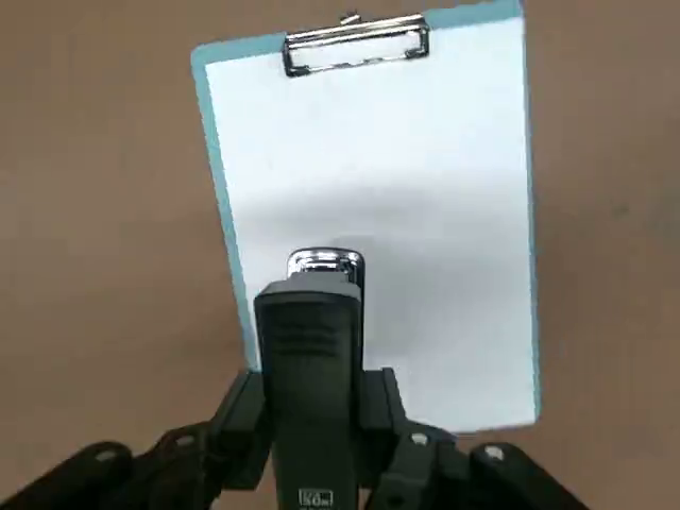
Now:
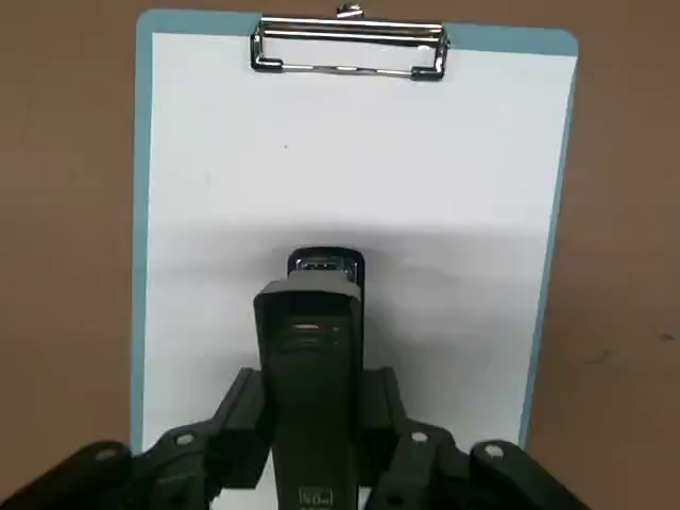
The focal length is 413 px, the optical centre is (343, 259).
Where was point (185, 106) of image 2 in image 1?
[241, 115]
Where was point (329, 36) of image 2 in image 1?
[339, 40]
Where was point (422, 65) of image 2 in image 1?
[412, 47]
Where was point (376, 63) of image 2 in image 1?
[377, 53]
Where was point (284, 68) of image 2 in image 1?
[311, 71]
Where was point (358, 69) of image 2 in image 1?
[365, 61]
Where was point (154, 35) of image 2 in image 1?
[207, 66]
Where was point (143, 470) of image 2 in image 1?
on the gripper
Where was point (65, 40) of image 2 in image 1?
[139, 84]
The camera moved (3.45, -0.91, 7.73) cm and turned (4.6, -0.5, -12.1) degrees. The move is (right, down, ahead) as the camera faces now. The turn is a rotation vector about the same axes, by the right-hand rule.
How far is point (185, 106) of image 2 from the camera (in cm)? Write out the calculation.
Match in image 1: (241, 115)
Lens distortion: small
With the camera's turn undone = (241, 115) rotated by (-4.6, 0.5, 12.1) degrees = (275, 134)
Shift in x = 275 - 185 = 90 px
Pixels from centre = 275 - 343 = -68 px
Depth = (focal length * move right - pixels from centre * move ahead) / shift = (413 * 3.45 - (-68) * 7.73) / 90 = (1424.85 - (-525.64)) / 90 = 1950.49 / 90 = 21.7 cm
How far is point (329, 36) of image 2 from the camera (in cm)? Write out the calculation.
Match in image 1: (339, 40)
Lens distortion: small
With the camera's turn undone = (339, 40) rotated by (-4.6, 0.5, 12.1) degrees = (384, 85)
Shift in x = 384 - 329 = 55 px
Pixels from centre = 384 - 343 = 41 px
Depth = (focal length * move right - pixels from centre * move ahead) / shift = (413 * 3.45 - 41 * 7.73) / 55 = (1424.85 - 316.93) / 55 = 1107.92 / 55 = 20.1 cm
